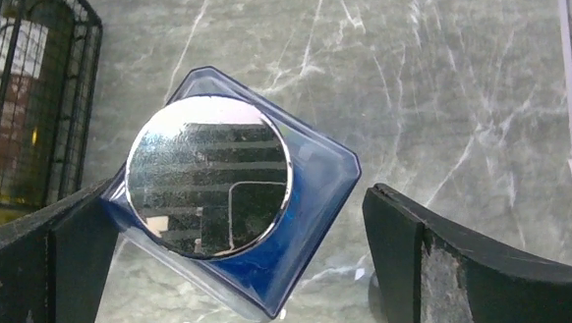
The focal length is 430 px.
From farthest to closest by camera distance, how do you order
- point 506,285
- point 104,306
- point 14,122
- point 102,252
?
point 104,306 > point 14,122 > point 102,252 > point 506,285

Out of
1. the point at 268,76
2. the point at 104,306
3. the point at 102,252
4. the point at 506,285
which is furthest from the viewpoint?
the point at 268,76

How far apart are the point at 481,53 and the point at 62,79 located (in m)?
0.399

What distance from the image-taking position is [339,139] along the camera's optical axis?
0.406 m

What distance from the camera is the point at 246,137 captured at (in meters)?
0.105

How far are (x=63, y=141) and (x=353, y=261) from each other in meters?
0.277

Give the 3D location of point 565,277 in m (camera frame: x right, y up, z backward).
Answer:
(0.043, -0.018, -0.069)

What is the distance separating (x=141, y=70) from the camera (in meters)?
0.411

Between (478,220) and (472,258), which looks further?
(478,220)

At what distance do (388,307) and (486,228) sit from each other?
311 mm

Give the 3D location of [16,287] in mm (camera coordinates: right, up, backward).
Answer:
(-55, -26, -84)

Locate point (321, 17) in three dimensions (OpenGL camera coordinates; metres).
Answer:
(0.036, 0.147, -0.429)

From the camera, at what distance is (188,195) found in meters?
0.102

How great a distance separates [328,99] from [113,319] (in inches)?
10.98

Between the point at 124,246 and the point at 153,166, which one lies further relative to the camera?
the point at 124,246

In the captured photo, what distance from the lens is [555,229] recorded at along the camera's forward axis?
400 mm

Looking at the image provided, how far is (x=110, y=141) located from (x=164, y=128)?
0.322m

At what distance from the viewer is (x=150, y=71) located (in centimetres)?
41.2

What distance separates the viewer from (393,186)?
0.401 meters

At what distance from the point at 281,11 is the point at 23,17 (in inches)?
9.25

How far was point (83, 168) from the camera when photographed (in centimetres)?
38.9

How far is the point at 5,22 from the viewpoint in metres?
0.281

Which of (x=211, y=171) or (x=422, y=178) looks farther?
(x=422, y=178)
